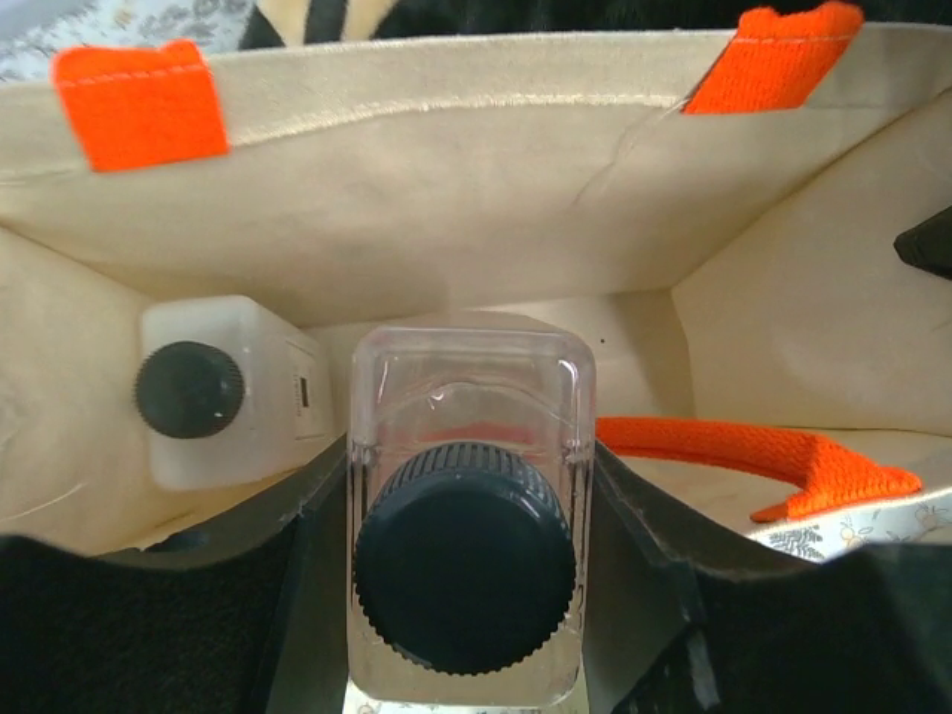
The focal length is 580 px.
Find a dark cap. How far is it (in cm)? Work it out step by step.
Position in the image: (464, 554)
Edges: (422, 452), (502, 667)
Apparent size = √((502 - 422)² + (667 - 452)²) = 229 px
True size ≈ 3.5 cm
Depth = focal length × true size / apparent size = 580 × 3.5 / 229 = 8.9 cm
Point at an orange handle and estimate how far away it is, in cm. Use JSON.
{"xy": [835, 476], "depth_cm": 14.7}
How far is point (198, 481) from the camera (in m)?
0.213
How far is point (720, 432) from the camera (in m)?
0.180
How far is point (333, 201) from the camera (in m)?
0.212
